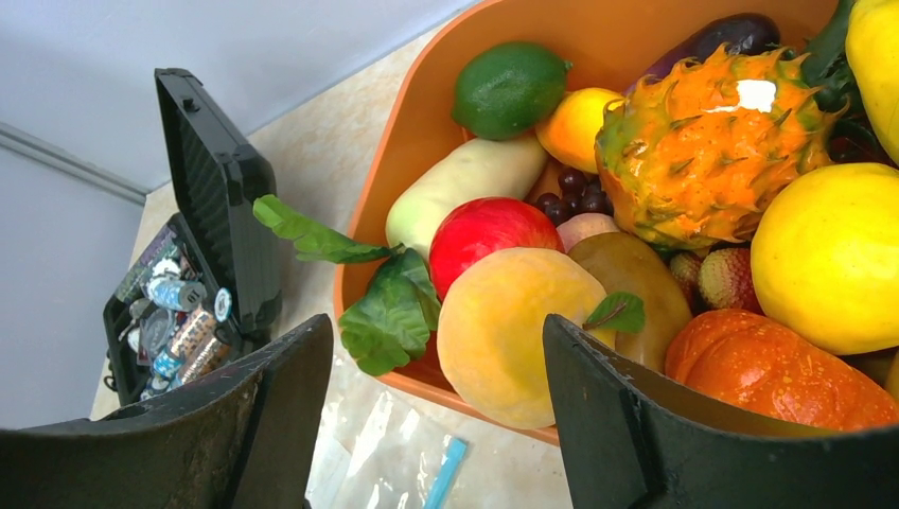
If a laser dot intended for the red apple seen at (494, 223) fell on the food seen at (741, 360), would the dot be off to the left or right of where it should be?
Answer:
Right
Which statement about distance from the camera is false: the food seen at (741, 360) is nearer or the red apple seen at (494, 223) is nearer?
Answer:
The red apple is nearer
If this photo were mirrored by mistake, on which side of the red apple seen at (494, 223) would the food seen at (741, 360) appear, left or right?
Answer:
Left
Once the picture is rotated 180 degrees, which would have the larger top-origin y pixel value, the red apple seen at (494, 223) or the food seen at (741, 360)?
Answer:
The red apple
